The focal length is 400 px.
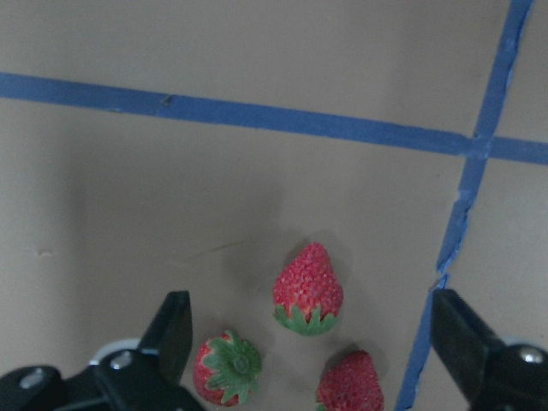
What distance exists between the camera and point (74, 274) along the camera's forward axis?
7.25 inches

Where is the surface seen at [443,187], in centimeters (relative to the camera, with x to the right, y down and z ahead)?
(7.5, -0.8, 18.4)

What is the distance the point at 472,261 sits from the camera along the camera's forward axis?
7.83 inches

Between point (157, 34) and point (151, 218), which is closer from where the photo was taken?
point (157, 34)

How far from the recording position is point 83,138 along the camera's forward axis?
0.166m

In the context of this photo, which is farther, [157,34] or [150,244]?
[150,244]

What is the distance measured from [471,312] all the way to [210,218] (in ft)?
0.362

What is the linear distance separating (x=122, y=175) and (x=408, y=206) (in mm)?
129

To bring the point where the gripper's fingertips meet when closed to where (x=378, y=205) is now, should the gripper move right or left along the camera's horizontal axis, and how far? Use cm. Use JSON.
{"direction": "right", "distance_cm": 3.3}

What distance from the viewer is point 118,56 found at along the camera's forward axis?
15.8 centimetres

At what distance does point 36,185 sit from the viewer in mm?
171

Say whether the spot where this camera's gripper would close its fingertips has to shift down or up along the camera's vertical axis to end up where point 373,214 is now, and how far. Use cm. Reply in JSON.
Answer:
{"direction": "up", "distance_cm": 3.4}

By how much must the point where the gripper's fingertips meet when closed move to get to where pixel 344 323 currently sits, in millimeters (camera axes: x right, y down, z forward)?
(21, 22, 44)

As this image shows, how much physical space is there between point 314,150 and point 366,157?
0.024m

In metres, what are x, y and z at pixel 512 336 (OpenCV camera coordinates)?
(0.124, 0.071, 0.213)

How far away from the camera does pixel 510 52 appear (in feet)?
0.552

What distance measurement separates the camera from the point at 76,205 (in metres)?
0.175

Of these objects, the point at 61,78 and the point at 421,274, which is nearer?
the point at 61,78

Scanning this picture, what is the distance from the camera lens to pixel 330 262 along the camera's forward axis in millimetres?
178

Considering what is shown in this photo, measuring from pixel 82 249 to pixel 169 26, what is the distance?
10.4cm

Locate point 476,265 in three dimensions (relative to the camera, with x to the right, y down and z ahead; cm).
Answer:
(9.8, 3.0, 20.0)

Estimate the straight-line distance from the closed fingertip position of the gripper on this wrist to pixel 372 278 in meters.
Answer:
0.050

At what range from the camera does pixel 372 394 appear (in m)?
0.189

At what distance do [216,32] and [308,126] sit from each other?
0.053m

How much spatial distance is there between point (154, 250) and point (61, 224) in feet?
0.136
